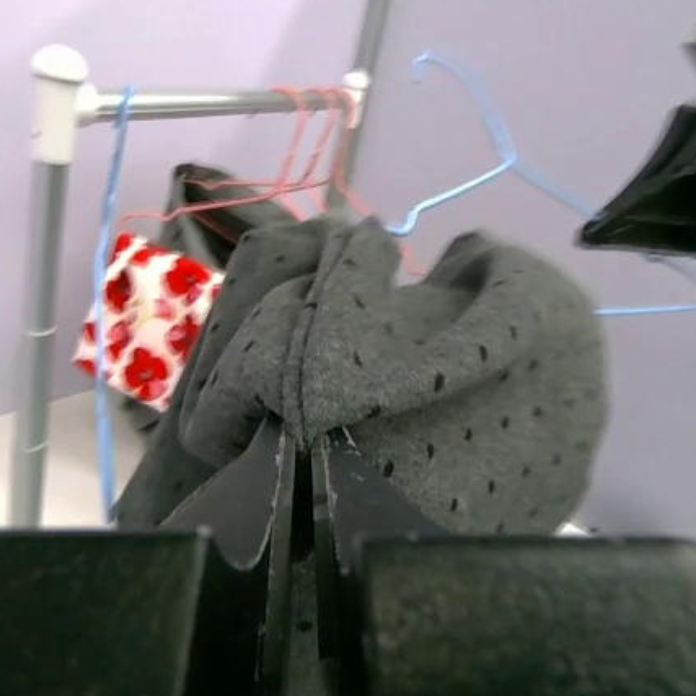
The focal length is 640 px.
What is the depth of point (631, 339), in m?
0.91
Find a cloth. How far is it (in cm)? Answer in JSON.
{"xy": [158, 295], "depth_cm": 72.7}
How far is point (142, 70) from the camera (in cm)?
81.0
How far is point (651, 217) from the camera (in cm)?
46.2
